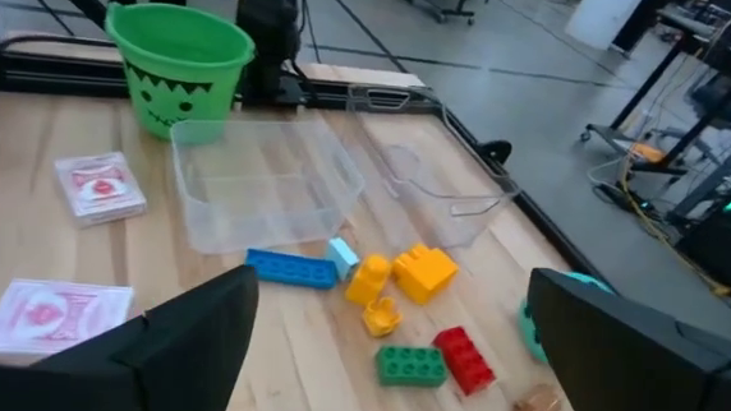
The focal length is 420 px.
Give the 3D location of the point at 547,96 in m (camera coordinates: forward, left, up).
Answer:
(4.312, -1.869, 1.122)

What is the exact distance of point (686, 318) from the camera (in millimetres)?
2254

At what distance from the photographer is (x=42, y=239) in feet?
1.294

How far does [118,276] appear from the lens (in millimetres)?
391

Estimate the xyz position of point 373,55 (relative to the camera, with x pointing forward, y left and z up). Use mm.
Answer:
(3774, -73, 1355)

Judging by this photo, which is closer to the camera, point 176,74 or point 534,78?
point 176,74

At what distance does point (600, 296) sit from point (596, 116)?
4850 mm

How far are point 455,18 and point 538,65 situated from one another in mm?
1267

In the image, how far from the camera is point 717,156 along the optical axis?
3.301 metres

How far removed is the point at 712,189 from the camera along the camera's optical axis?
286.2 centimetres

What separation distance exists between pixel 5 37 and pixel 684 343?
831mm

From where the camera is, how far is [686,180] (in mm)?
3451

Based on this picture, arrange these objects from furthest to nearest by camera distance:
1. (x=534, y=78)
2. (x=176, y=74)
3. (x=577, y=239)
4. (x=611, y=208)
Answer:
1. (x=534, y=78)
2. (x=611, y=208)
3. (x=577, y=239)
4. (x=176, y=74)

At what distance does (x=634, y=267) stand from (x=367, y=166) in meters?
2.442

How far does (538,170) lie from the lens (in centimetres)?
300.9

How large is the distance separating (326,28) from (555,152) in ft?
7.669

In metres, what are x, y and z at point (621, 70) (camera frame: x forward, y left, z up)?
(5.446, -3.319, 1.747)

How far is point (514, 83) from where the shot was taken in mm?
4279

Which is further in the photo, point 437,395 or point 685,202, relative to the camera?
point 685,202

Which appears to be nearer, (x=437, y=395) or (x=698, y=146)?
(x=437, y=395)

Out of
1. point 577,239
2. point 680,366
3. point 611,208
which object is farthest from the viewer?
point 611,208

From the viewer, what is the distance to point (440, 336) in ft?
1.435

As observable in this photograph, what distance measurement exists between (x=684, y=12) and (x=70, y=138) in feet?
12.997
